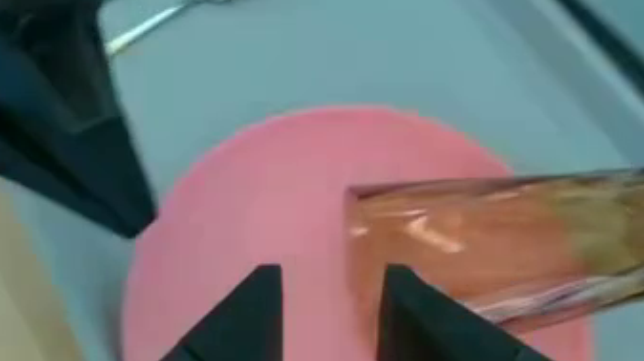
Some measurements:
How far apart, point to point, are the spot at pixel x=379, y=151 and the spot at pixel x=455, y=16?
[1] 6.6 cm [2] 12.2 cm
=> [2]
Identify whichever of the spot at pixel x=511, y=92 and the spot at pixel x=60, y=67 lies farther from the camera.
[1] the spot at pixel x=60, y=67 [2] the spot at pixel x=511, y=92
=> [2]
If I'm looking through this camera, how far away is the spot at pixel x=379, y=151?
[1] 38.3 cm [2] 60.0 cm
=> [1]
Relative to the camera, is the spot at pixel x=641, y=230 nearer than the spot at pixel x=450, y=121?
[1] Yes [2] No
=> [1]
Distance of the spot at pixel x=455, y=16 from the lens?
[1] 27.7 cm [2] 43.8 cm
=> [2]
